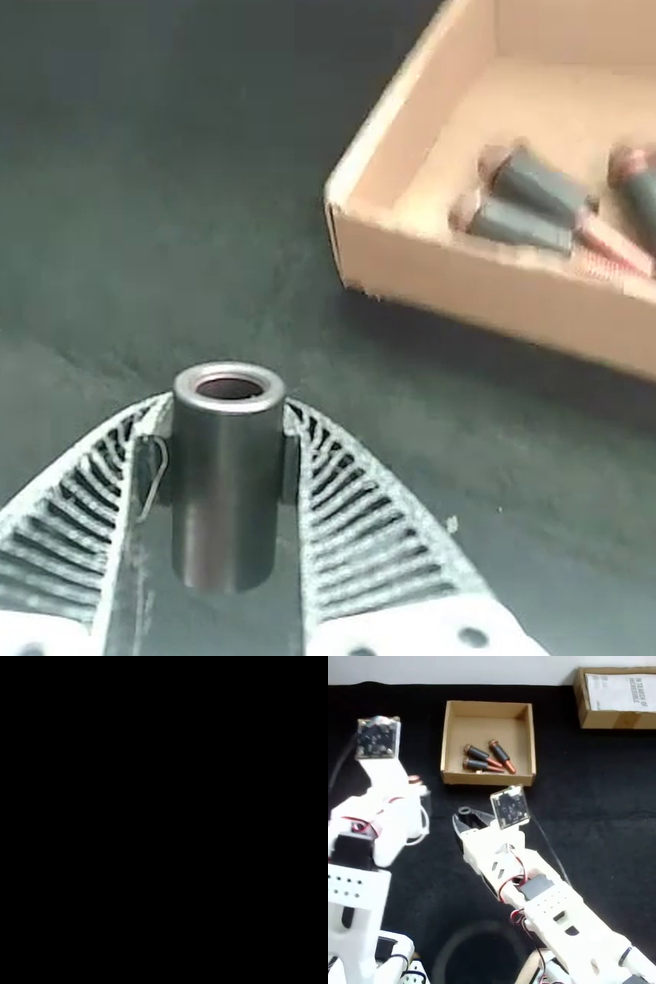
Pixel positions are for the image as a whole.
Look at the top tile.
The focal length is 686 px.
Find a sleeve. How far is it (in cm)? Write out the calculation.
Position in the image: (227, 504)
Edge pixels: (168, 475), (283, 480)
Size in the image = sqrt((283 - 168)^2 + (480 - 475)^2) = 115 px
Physical size ≈ 2.1 cm
Depth = focal length * physical size / size in the image = 686 * 2.1 / 115 = 12.5 cm
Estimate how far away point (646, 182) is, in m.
0.245
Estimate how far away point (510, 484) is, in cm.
21.2
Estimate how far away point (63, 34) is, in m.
0.455
